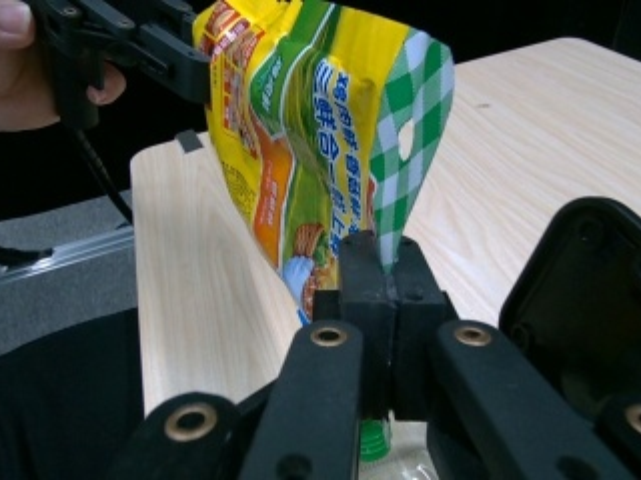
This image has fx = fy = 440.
Say the depth of pixel (x=529, y=213). Answer in cm. 34.2
How far is pixel (x=181, y=163) to pixel (x=307, y=65)? Answer in cm. 37.7
How much distance lies between pixel (x=353, y=281) and pixel (x=479, y=55), point to point? Answer in cm. 155.8
At what distance from the camera does pixel (x=17, y=385) appear? Answer in cm. 36.2
Looking at this photo, what's the depth of pixel (x=307, y=65)? Answer in cm. 11.2
Pixel (x=495, y=125) is how far from pixel (x=529, y=213)? Answer in cm. 13.9
Need depth of pixel (x=479, y=55) from the camera. Answer in cm. 141.7
Find the depth of pixel (x=181, y=163). Answer in cm. 46.0
